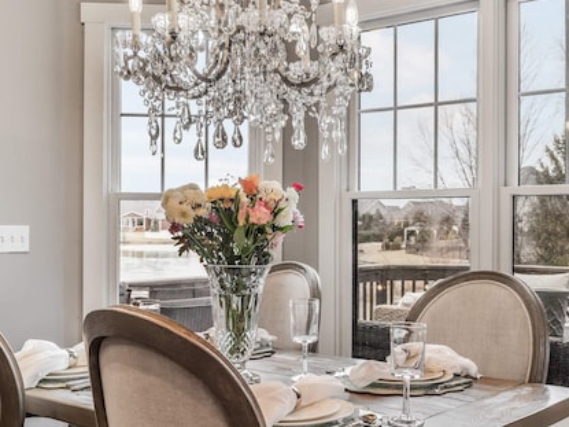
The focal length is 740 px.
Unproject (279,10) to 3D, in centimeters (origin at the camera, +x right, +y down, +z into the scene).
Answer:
(-2, -67, 246)

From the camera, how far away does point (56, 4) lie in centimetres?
355

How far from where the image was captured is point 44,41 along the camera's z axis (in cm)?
349

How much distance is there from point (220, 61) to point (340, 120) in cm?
45

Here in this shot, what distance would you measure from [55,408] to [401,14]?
2232mm

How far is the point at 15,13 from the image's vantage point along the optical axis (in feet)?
11.1

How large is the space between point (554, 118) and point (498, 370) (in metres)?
1.12

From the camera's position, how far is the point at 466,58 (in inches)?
122

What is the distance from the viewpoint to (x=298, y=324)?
6.63 feet

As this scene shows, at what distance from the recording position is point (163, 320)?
1.27m

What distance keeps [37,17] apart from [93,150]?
652 mm

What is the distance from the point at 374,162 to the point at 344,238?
371 millimetres

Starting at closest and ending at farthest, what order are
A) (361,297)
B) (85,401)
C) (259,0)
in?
1. (85,401)
2. (259,0)
3. (361,297)

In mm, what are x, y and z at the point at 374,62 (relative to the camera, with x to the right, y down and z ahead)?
(413, -687, 3404)

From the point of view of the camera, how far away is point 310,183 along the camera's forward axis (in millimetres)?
3539

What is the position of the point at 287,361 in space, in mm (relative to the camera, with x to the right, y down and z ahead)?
(9, 485, 2417)

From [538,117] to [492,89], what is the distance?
0.68 feet

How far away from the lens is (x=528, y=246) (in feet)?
9.52

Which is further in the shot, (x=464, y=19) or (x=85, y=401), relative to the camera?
(x=464, y=19)

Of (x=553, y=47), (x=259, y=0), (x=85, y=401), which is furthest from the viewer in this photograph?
(x=553, y=47)

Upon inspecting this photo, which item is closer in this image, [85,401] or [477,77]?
[85,401]

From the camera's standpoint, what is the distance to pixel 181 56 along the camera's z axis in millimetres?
2375

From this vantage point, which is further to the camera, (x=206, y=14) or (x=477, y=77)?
(x=477, y=77)
